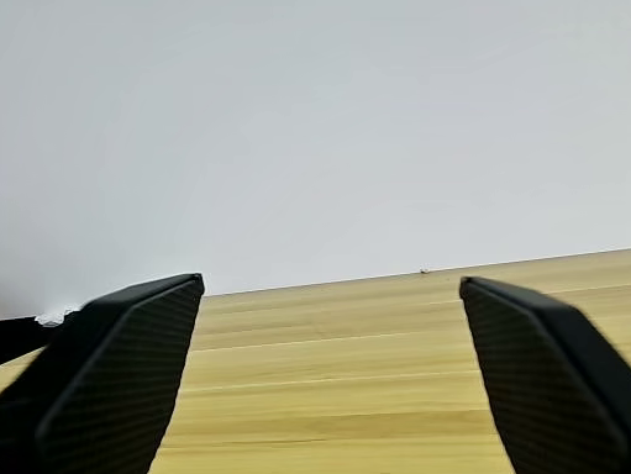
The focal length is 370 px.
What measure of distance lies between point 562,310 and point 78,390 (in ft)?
0.264

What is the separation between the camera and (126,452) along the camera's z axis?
65 mm

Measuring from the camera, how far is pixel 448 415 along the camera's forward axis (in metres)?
0.301

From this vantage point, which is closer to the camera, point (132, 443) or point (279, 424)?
point (132, 443)

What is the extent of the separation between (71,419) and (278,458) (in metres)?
0.264

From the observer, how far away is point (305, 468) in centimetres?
26.1

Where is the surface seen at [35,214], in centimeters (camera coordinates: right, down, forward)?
(-65.4, -5.3, 88.0)

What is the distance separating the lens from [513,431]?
7.4cm

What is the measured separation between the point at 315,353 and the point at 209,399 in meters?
0.134

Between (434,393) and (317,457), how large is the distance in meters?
0.125

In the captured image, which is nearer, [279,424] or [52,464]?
[52,464]

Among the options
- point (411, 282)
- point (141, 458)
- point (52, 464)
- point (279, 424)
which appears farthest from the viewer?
point (411, 282)

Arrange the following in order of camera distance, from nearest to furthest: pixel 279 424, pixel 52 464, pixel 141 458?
pixel 52 464
pixel 141 458
pixel 279 424

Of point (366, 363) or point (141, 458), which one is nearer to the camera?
point (141, 458)

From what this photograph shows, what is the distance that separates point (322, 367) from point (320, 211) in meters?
0.428

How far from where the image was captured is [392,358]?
0.413 m

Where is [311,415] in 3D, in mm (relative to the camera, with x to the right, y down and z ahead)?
(-3, 158, 325)

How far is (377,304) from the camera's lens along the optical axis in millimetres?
605

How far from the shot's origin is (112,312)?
66 mm

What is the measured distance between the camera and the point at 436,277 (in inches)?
28.48

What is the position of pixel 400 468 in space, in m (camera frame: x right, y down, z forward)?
(0.058, 0.158, 0.251)

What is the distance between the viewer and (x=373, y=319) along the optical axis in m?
0.546

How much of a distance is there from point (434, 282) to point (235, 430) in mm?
474
